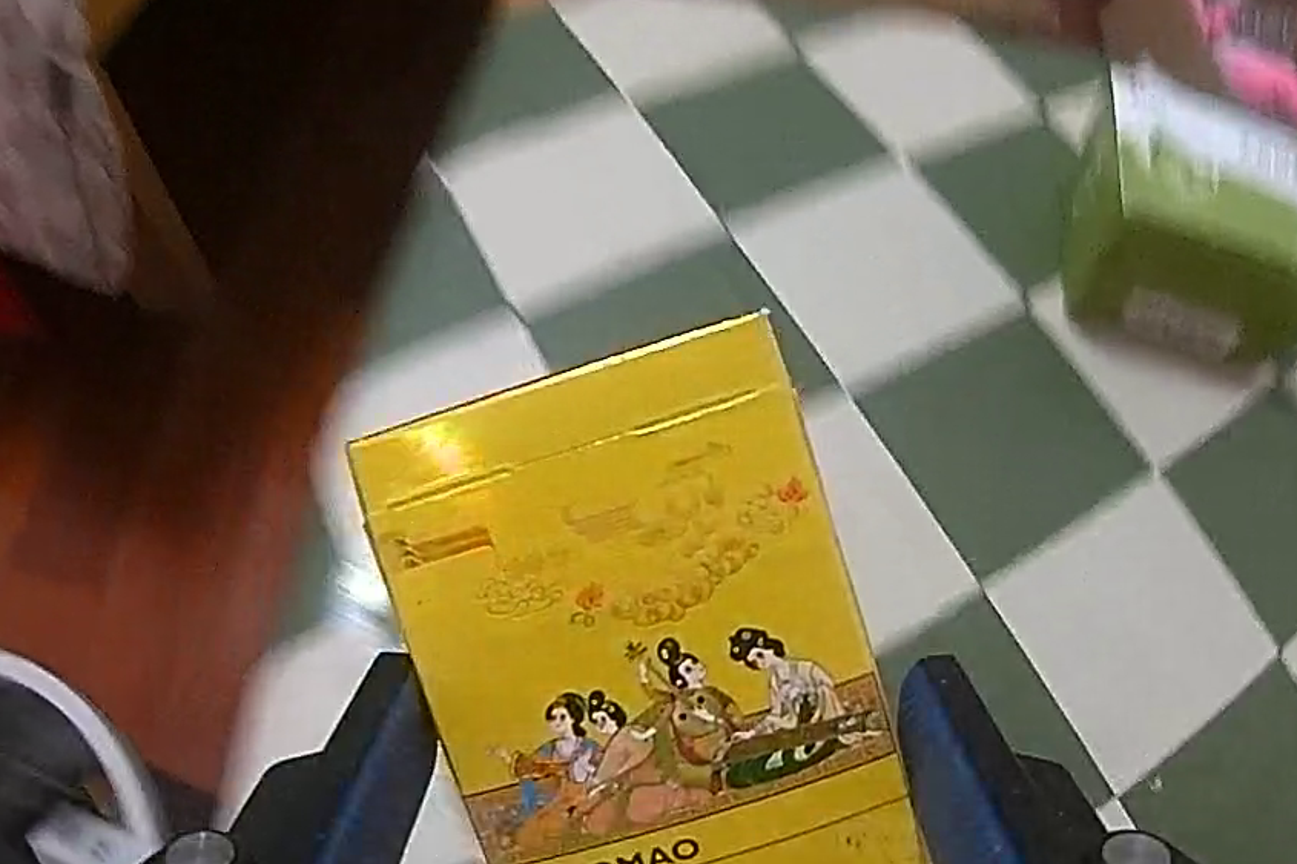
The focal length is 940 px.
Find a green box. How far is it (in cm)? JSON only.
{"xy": [1197, 237], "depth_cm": 25.9}
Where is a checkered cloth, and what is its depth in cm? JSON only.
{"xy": [1274, 611], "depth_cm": 25.7}
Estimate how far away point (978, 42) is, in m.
0.38
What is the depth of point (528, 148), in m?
0.34
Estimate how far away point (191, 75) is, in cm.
97.7
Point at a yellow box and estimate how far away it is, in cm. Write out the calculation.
Location: (610, 562)
Edges: (459, 786), (870, 655)
Apparent size = sqrt((870 - 459)**2 + (786 - 655)**2) = 431 px
Actual size ~ 5.6 cm
Distance from the camera = focal length * actual size / apparent size = 940 * 5.6 / 431 = 12.2 cm
